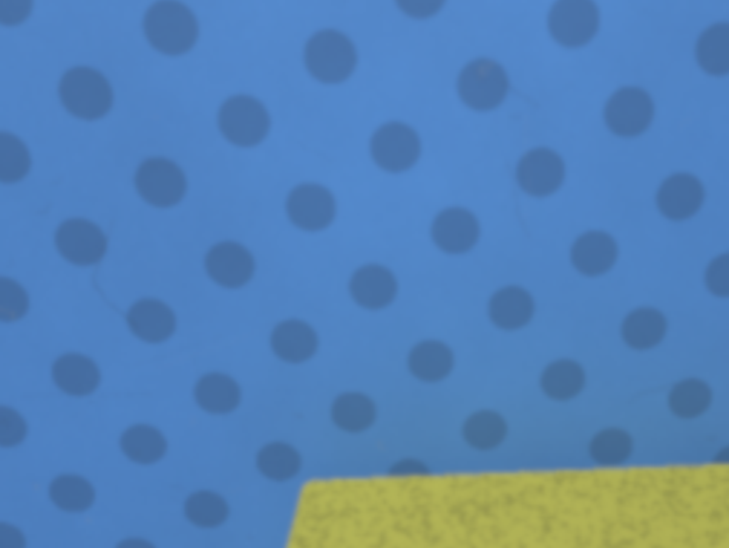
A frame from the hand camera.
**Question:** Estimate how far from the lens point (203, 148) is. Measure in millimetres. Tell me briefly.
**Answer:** Roughly 107 mm from the viewpoint.

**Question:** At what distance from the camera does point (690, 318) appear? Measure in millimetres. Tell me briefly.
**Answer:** About 110 mm.

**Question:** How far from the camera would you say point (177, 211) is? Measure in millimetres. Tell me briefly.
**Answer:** Approximately 110 mm.

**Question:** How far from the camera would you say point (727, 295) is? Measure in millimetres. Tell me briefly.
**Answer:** 108 mm from the camera.

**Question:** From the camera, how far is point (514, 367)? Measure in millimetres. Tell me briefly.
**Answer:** That's 115 mm.

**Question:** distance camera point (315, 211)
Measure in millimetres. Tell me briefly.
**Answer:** Point (315, 211) sits about 109 mm away.

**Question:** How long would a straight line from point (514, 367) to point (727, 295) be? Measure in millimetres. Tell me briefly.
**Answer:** It's about 37 mm.

